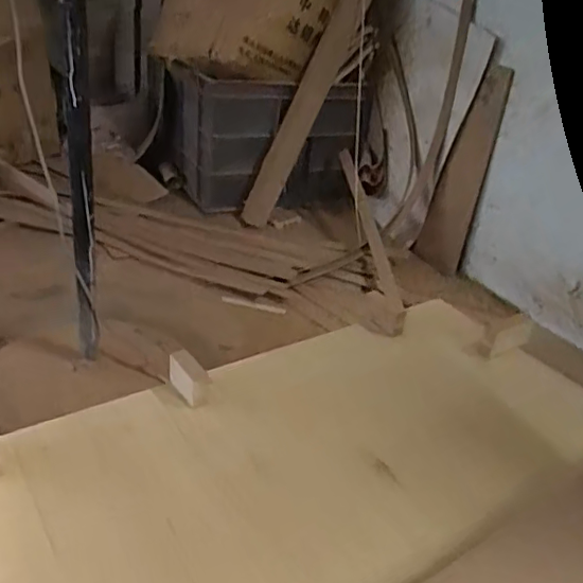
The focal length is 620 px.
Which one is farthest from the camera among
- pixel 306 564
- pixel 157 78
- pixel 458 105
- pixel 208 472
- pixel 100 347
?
pixel 157 78

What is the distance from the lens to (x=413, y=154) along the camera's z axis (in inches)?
74.41

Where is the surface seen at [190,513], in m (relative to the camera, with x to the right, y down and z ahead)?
(-0.069, 0.152, 0.423)

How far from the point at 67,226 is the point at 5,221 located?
170 mm

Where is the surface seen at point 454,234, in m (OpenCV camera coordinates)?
(0.493, -0.172, 1.870)

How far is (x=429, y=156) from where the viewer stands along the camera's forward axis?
72.66 inches

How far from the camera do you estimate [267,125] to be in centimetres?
214.3

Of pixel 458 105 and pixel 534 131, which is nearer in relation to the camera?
pixel 534 131

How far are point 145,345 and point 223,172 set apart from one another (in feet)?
3.799

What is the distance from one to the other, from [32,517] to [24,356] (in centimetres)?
89.9

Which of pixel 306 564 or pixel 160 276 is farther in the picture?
pixel 160 276

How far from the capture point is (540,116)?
1.602 metres

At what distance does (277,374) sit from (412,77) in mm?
1647

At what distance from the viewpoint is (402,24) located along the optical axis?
202.8 cm

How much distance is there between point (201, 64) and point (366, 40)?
22.51 inches

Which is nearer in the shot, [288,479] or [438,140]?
[288,479]

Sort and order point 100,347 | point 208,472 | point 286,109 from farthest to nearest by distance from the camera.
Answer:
point 286,109, point 100,347, point 208,472

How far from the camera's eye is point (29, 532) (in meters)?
0.399

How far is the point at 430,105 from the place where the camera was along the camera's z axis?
1.946 m

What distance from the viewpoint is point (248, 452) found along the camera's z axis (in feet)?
1.597

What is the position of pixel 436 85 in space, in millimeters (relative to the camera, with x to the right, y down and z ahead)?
(451, -643, 1925)

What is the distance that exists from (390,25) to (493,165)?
0.666 meters

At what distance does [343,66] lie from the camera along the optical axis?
6.925ft
